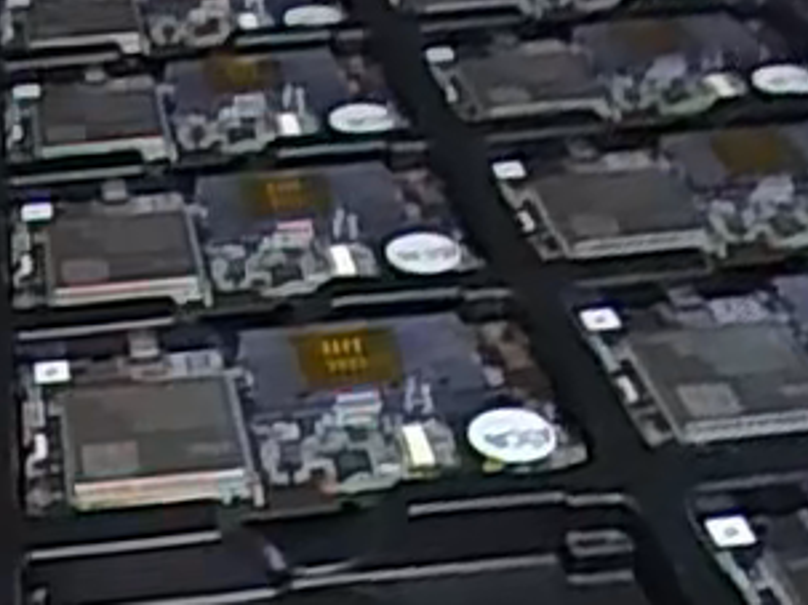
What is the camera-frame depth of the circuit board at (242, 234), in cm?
48.3
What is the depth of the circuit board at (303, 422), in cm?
41.2
